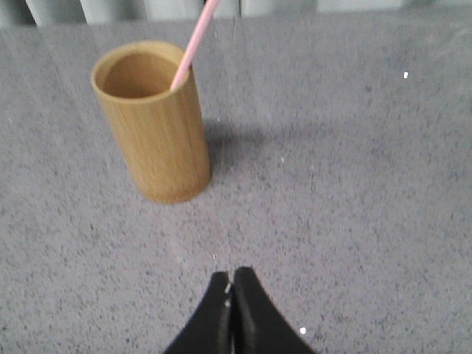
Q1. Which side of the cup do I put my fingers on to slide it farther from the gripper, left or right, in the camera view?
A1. right

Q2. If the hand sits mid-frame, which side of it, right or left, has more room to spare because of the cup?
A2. right

